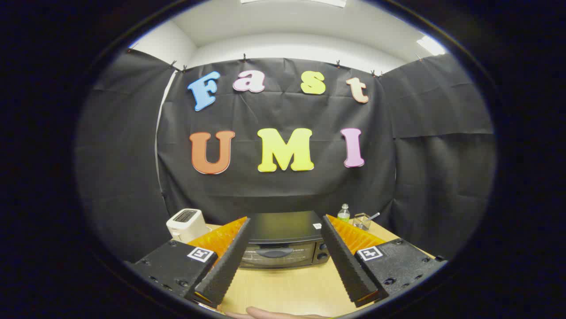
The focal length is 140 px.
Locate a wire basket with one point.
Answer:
(361, 220)

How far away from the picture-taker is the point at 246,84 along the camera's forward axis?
2.834ft

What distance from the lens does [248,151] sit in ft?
2.738

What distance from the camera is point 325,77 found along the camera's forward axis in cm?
97.8

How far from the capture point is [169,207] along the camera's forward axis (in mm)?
697

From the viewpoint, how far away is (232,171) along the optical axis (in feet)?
2.640

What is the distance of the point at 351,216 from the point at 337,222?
94.4 cm

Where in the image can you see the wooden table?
(291,288)

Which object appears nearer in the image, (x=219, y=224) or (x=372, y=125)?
(x=219, y=224)

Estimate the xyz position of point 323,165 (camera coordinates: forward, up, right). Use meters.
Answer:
(0.890, -0.001, 0.229)

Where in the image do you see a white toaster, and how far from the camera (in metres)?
(187, 223), 0.418 metres

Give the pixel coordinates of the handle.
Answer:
[274, 253]

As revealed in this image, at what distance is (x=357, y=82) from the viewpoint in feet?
3.263

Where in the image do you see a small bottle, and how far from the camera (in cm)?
(344, 212), 57.2 cm

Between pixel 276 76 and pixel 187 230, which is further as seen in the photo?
pixel 276 76

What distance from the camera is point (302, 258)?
358 millimetres

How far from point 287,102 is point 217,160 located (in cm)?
63.3

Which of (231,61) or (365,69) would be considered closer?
(231,61)

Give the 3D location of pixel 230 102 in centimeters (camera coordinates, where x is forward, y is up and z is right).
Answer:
(83.5, 48.5, -37.8)

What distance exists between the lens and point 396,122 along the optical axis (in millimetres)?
915

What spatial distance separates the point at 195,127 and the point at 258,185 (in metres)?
0.598

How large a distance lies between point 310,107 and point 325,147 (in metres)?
0.344
